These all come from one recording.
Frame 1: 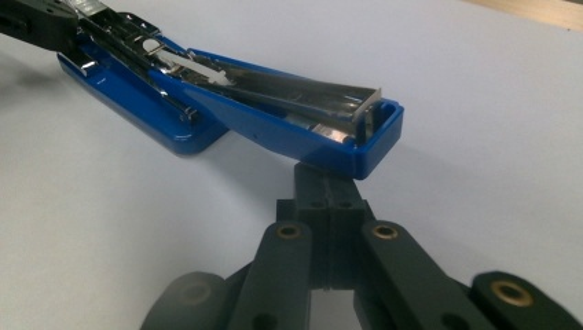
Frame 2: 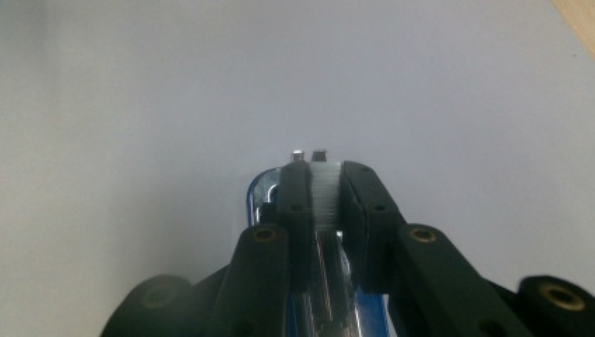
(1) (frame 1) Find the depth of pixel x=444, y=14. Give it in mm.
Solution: 221 millimetres
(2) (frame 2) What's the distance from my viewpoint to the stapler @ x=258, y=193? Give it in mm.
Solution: 133 millimetres
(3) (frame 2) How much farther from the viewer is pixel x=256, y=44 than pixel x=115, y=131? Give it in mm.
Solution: 27 millimetres
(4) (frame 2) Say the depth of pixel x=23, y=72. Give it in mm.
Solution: 182 millimetres
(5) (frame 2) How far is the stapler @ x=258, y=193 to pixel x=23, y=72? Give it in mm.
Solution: 171 millimetres
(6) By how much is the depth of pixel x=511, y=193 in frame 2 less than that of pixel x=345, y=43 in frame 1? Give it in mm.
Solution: 38 millimetres
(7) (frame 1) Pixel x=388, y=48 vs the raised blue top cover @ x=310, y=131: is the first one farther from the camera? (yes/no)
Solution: yes
